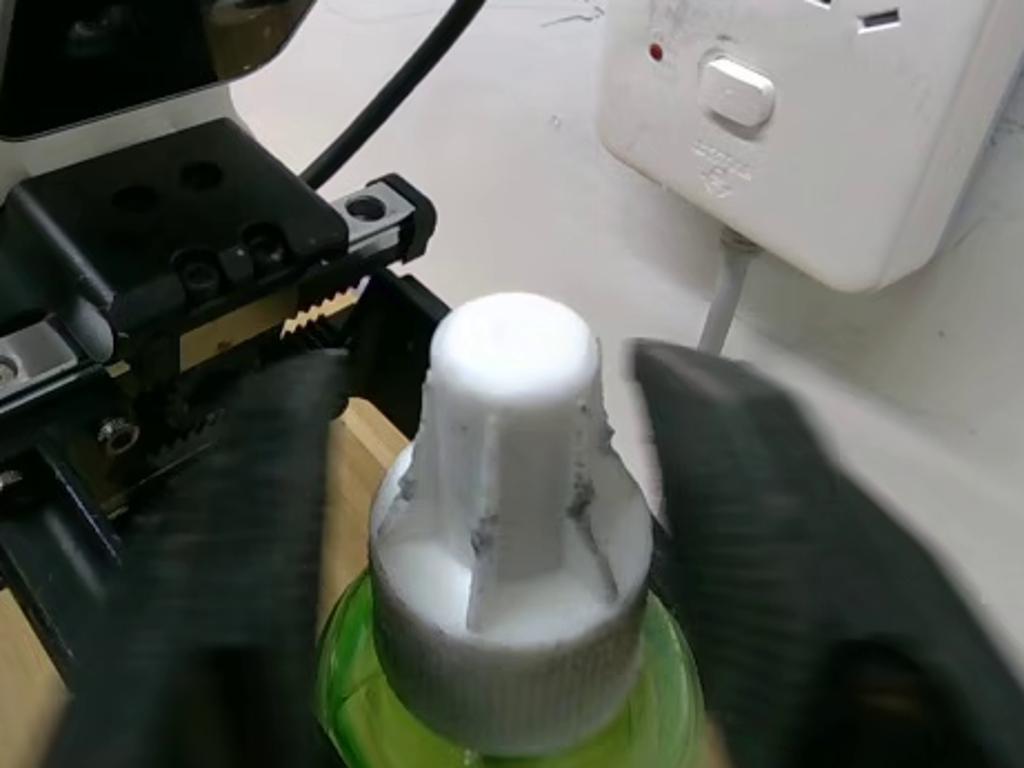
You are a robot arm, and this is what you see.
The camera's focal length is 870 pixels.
### Do you think the white cap seen at (509,527) is too wide for the gripper fingers if they open to 0.06 m?
no

### To be placed on the white cap seen at (509,527), does the bottle have to go down or up in the frame?
up

